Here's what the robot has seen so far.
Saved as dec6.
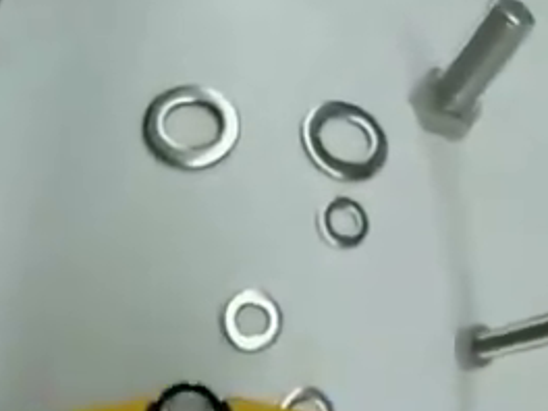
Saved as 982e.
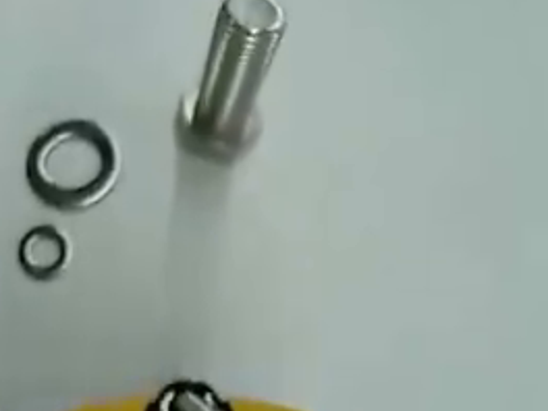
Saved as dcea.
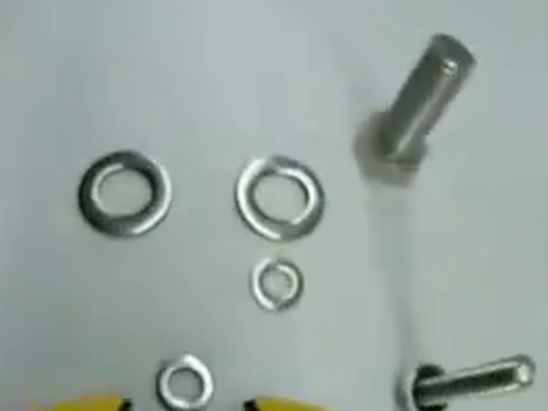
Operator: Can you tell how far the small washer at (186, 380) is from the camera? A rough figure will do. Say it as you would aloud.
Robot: Thirteen centimetres.
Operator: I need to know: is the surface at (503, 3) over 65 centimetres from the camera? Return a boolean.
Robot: False
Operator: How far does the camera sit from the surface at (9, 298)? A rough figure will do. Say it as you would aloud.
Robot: Thirteen centimetres.
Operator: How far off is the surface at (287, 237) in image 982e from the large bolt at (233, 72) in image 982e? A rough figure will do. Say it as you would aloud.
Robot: Six centimetres.
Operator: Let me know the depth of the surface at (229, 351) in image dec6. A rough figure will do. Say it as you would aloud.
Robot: Thirteen centimetres.
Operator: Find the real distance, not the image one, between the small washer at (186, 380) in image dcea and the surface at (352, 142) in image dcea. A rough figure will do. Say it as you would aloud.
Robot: Twelve centimetres.
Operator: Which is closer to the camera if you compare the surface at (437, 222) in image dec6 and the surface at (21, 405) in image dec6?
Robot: The surface at (21, 405) in image dec6.
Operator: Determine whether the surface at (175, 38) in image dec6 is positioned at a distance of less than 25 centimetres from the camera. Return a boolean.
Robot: True
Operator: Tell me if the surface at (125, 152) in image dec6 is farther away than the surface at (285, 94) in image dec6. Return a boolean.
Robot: False
